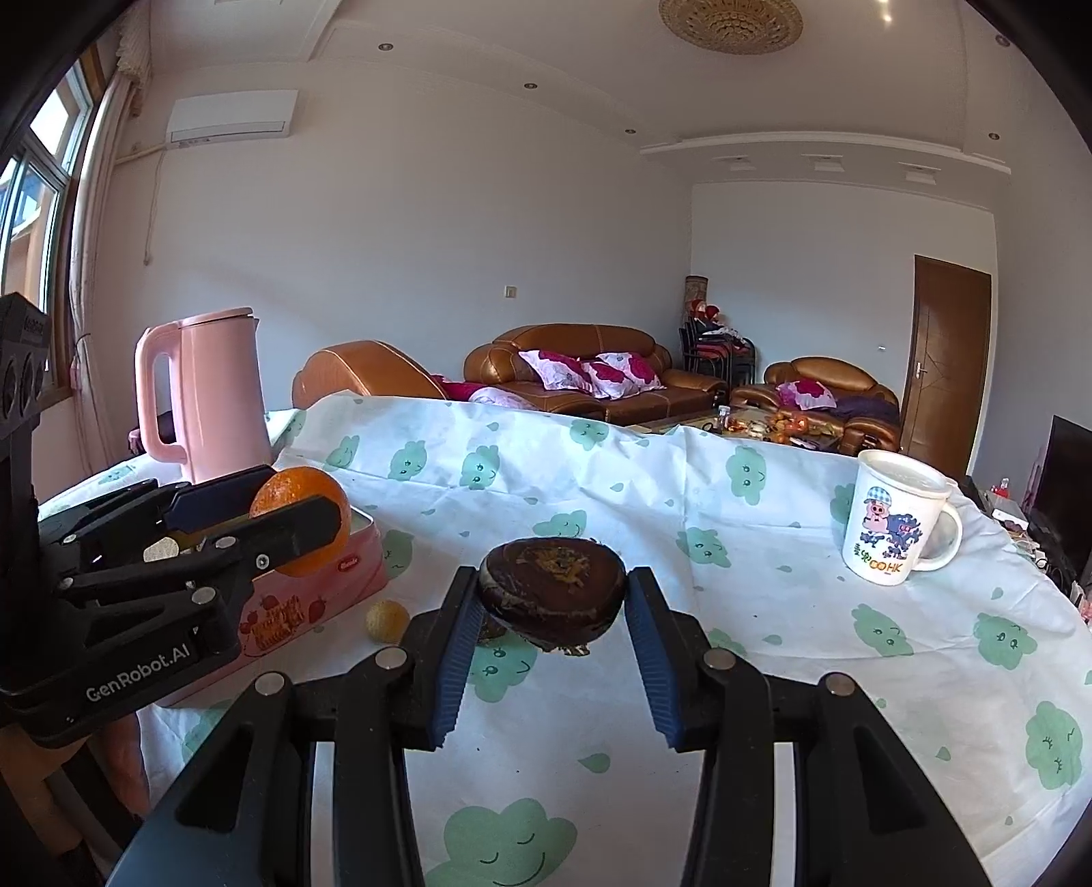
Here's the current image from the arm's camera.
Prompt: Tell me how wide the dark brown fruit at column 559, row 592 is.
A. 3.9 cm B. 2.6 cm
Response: A. 3.9 cm

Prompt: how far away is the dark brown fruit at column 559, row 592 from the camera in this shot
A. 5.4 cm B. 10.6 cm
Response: B. 10.6 cm

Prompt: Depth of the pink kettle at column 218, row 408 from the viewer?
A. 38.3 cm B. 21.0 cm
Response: A. 38.3 cm

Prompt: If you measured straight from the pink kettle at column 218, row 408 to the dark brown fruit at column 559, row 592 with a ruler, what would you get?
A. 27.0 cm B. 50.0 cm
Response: B. 50.0 cm

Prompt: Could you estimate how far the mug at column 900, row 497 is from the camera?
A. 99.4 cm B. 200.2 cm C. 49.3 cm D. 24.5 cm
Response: D. 24.5 cm

